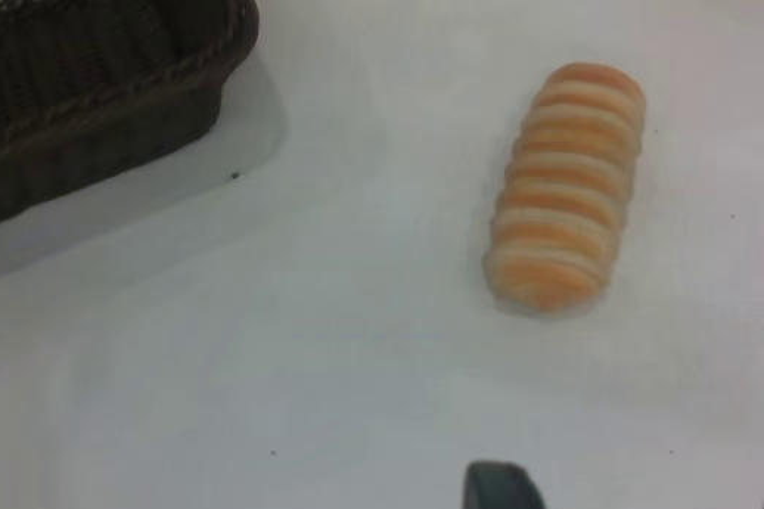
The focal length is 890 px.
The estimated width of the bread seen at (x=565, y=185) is 6 cm.
